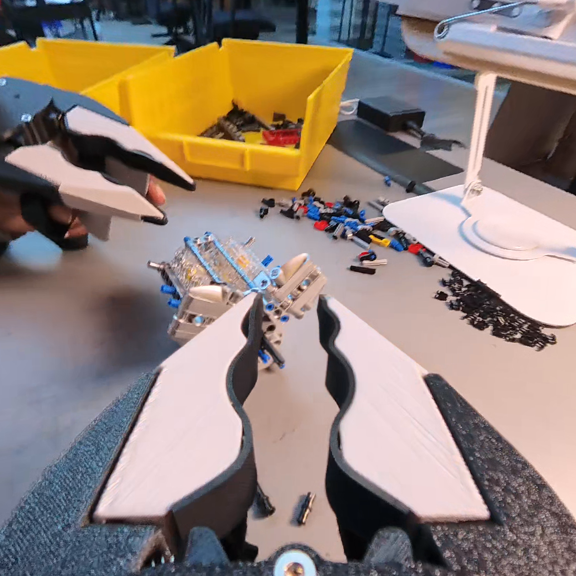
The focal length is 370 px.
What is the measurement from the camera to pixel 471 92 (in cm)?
391.6

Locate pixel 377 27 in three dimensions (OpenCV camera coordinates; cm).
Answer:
(117.7, -330.5, 533.6)

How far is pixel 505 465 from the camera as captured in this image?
67 millimetres

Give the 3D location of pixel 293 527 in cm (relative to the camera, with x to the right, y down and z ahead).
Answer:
(0.2, 12.4, 17.2)

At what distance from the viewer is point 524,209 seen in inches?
17.20

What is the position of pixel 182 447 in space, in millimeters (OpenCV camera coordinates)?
(-22, 33, 72)

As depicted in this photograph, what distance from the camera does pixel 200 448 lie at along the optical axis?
0.071 meters

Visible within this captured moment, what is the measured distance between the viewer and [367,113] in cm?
68.8

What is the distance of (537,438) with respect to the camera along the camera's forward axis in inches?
8.35

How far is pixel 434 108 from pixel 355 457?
3.927 m

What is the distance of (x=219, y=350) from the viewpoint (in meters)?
0.102

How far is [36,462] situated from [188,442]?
7.44 inches

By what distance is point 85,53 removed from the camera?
0.612 m

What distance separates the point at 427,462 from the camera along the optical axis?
0.068 meters

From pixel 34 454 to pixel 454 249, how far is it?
37.7cm

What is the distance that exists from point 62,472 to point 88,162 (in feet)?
0.954
